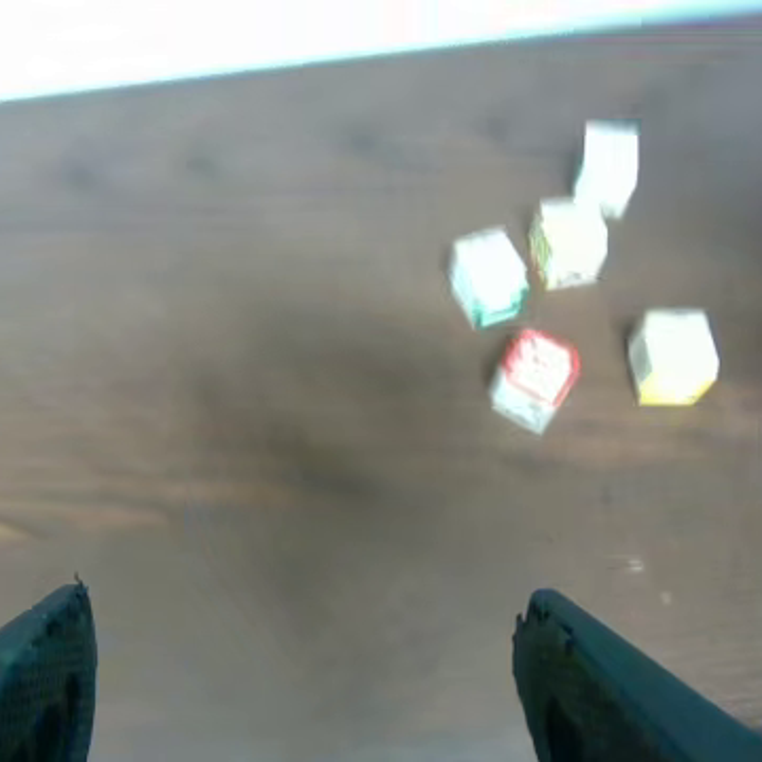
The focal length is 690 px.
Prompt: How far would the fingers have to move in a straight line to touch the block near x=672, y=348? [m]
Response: 0.316 m

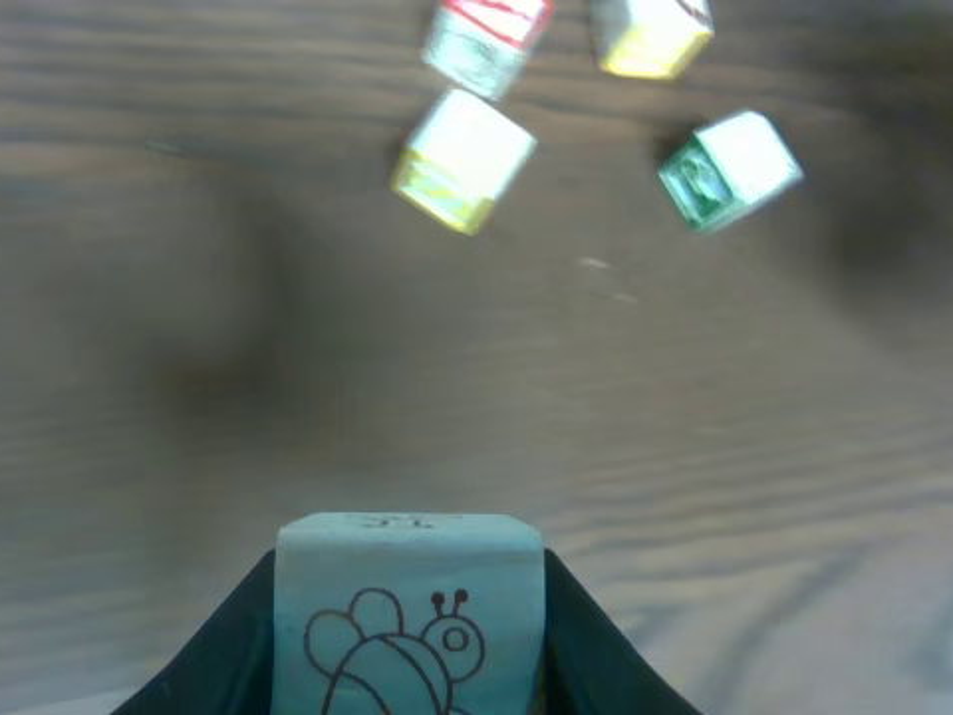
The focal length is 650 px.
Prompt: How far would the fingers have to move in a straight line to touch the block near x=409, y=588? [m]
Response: 0.019 m

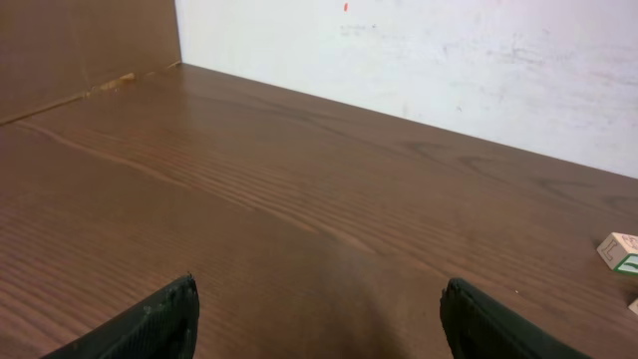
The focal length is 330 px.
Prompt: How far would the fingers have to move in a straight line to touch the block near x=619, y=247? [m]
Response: 0.397 m

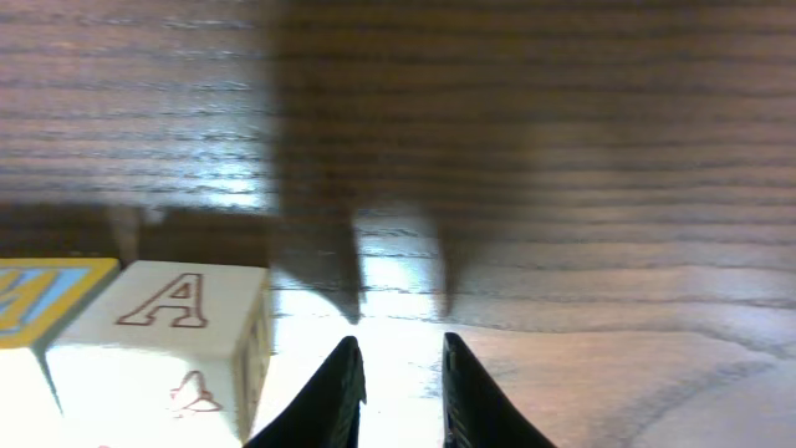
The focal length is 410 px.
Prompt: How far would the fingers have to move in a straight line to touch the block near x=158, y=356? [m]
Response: 0.049 m

